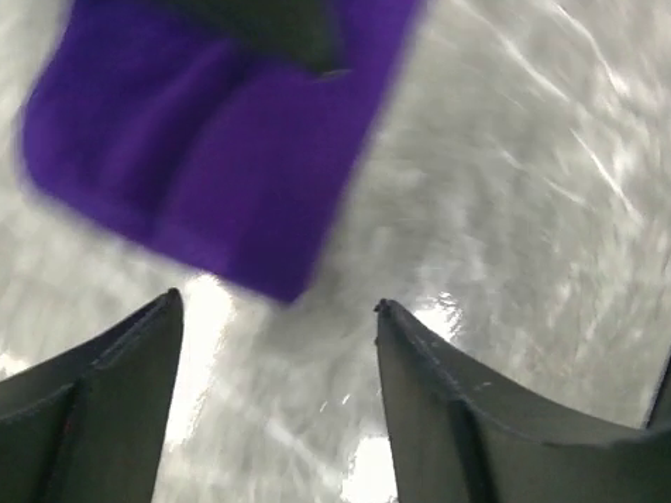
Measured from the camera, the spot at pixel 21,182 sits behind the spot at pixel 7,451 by 7 in.
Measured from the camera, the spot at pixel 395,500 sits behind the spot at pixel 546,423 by 7 in.
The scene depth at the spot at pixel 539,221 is 10 in.
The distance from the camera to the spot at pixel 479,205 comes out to 10 in.
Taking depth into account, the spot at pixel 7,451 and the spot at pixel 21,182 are 9 in apart.
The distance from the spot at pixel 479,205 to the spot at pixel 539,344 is 3 in.
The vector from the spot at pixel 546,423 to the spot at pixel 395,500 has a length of 8 in.
